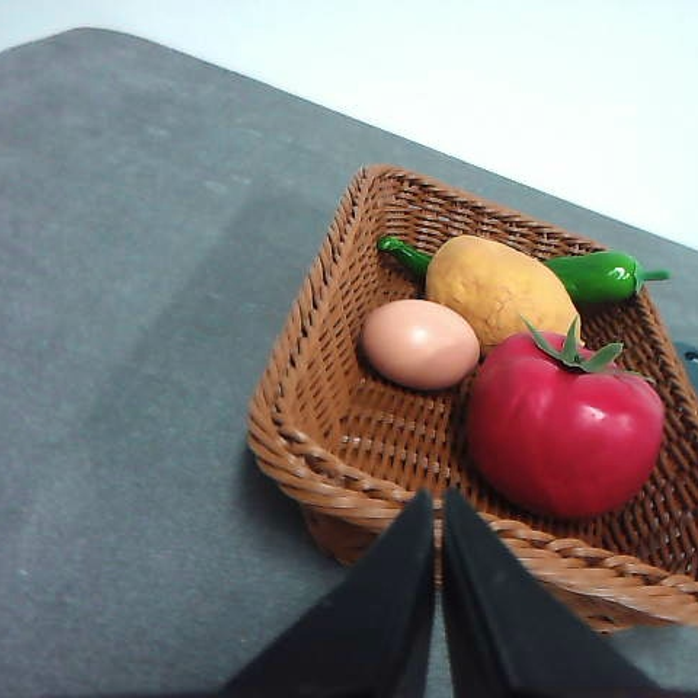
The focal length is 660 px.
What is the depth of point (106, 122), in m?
0.468
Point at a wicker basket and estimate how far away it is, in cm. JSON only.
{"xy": [348, 442], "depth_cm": 28.5}
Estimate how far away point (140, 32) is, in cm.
64.0
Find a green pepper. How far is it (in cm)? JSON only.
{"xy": [596, 277], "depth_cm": 39.9}
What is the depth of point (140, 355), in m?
0.295
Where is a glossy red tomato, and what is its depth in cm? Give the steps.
Position in the image: (564, 439)
Opposite edges: (470, 401), (653, 465)
Apparent size = sqrt((653 - 470)**2 + (465 - 401)**2) = 194 px
True size ~ 7.7 cm
Depth = focal length * true size / apparent size = 660 * 7.7 / 194 = 26.2 cm
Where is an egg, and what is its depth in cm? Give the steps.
Position in the image: (419, 342)
Opposite edges: (361, 344), (479, 344)
Apparent size = 479 - 361 = 118 px
True size ~ 5.8 cm
Depth = focal length * true size / apparent size = 660 * 5.8 / 118 = 32.4 cm
